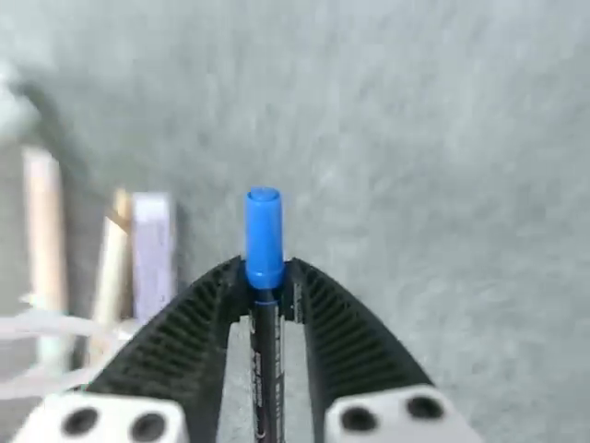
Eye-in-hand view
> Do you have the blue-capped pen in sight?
yes
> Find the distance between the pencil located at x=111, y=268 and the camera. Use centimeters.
It's roughly 19.3 centimetres from the lens.
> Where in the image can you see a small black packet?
I can't see the small black packet here.
